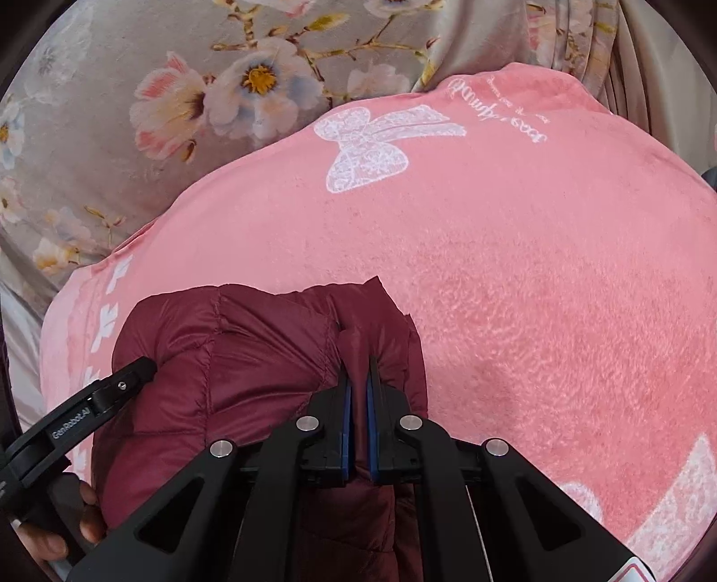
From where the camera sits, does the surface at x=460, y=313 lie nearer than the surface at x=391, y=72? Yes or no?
Yes.

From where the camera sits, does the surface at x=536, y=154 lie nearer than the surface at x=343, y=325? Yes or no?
No.

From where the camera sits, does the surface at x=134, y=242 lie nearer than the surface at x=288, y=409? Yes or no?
No.

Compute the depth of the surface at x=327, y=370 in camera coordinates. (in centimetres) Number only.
11.8

